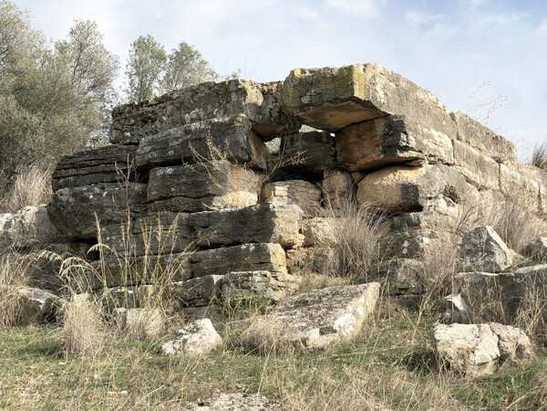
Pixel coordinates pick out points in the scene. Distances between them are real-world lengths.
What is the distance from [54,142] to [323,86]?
931 cm

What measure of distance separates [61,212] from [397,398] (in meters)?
5.56

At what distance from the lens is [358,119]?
804 centimetres

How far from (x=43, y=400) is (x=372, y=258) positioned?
4.07 meters

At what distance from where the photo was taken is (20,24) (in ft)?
52.0

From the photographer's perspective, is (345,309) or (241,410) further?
(345,309)

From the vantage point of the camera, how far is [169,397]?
168 inches

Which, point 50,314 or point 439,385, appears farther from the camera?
point 50,314

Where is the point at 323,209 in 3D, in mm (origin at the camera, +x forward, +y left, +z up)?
(7879, -669, -55)

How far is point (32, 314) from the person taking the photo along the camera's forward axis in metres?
6.84

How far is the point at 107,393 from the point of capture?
4.35 meters

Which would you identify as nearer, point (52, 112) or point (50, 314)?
point (50, 314)

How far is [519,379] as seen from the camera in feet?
14.4

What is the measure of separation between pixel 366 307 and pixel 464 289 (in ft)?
3.18

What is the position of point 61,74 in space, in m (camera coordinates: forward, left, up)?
(15.35, 5.56, 3.43)

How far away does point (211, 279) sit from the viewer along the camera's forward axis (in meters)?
6.60

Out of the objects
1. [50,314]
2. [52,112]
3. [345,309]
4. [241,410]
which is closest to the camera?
[241,410]

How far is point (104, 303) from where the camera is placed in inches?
276

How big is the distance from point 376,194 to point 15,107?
9.94 metres

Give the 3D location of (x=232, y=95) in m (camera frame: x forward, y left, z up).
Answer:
(8.11, 0.56, 1.52)

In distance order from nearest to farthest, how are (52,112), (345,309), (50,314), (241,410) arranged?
(241,410), (345,309), (50,314), (52,112)

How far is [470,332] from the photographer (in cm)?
482

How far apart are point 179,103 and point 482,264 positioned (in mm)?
4807
